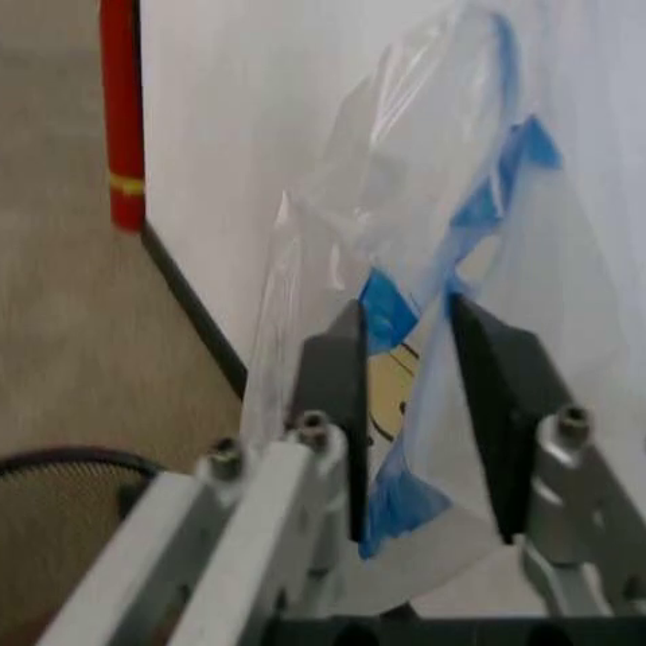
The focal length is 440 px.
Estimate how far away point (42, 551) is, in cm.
52.1
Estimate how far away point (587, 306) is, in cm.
30.7
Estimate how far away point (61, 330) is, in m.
0.772
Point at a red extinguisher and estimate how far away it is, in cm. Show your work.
Position in the image: (121, 115)
Edges: (105, 116), (142, 115)
Size in the image = sqrt((142 - 105)^2 + (116 - 115)^2) = 37 px
Real size ≈ 8.3 cm
Distance = focal length * real size / size in the image = 440 * 8.3 / 37 = 98.7 cm
